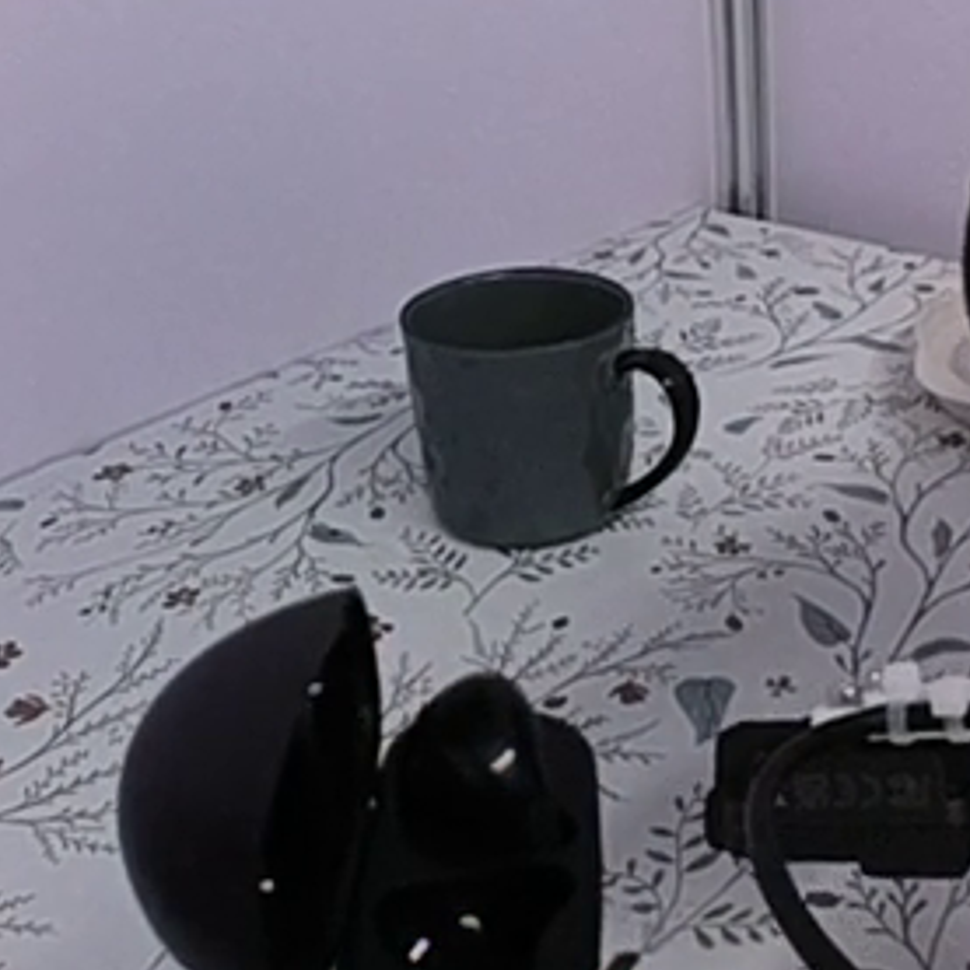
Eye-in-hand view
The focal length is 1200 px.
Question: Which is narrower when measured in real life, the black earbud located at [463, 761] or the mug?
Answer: black earbud

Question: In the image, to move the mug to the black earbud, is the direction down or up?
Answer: down

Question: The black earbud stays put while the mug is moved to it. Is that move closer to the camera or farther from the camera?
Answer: closer

